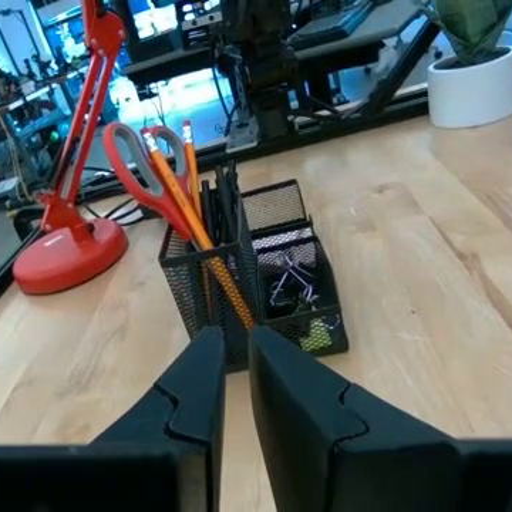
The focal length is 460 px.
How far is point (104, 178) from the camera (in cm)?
82.1
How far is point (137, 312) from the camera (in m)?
0.44
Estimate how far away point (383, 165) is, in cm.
55.0
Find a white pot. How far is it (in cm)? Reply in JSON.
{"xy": [474, 91], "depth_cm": 54.7}
